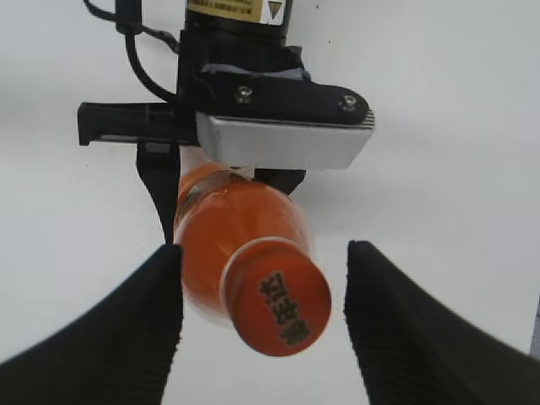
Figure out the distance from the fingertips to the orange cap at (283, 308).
About 0.4 inches.

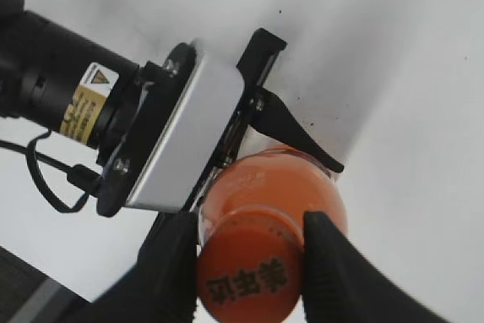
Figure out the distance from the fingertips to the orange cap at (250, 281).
About 0.6 inches.

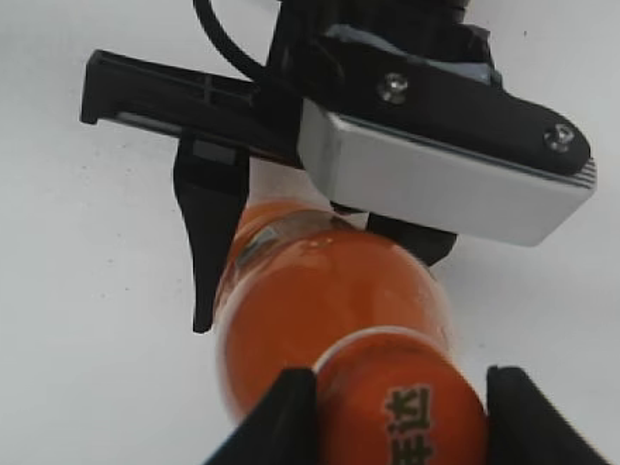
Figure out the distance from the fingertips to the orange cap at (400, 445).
About 0.5 inches.

